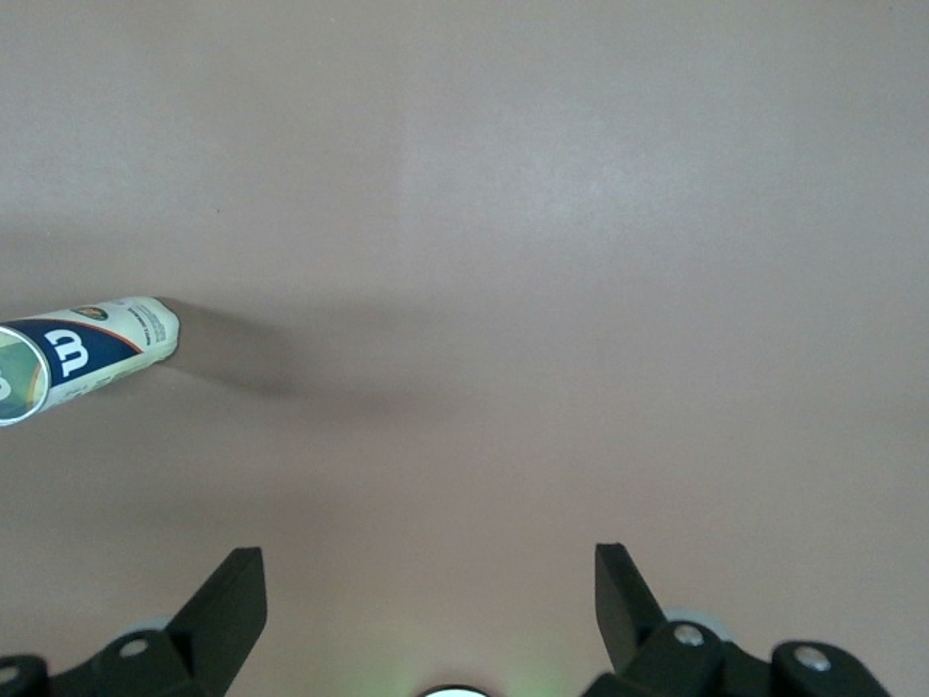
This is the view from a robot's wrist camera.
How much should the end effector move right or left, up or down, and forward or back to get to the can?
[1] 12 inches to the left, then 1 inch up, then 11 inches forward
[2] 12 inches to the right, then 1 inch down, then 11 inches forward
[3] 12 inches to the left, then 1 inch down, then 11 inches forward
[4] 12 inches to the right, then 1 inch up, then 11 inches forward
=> [1] 12 inches to the left, then 1 inch up, then 11 inches forward
